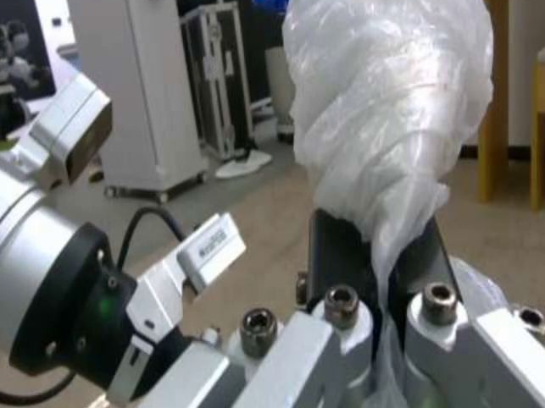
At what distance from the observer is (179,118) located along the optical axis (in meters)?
2.268

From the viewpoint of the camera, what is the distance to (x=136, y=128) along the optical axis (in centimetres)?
221.5

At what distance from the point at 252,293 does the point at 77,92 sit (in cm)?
104.4

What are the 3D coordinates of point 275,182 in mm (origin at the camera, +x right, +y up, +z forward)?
(25, 88, 2189)

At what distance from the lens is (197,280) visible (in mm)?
410

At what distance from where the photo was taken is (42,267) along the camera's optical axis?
9.10 inches

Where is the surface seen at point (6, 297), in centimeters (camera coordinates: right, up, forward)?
(-13.3, -3.5, 22.7)

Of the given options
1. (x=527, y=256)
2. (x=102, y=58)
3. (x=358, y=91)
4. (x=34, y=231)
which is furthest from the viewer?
(x=102, y=58)

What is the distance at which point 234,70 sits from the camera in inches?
103.49

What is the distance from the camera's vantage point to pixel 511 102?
5.481 feet

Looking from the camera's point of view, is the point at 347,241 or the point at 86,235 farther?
the point at 86,235

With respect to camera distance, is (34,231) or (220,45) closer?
(34,231)

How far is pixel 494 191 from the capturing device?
1493 mm

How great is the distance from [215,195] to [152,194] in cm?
39.0

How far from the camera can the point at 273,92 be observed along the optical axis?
9.004 ft

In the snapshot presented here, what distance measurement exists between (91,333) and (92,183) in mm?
2968

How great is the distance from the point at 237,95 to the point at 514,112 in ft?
5.297

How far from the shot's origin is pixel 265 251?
1523 millimetres

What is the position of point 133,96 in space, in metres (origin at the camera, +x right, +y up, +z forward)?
(-0.686, 0.410, 2.167)

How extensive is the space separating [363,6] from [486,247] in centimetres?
126.7

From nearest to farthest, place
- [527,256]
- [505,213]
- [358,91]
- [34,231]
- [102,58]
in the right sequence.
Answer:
[358,91]
[34,231]
[527,256]
[505,213]
[102,58]

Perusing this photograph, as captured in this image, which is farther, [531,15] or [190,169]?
[190,169]

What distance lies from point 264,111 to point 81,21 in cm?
134.3
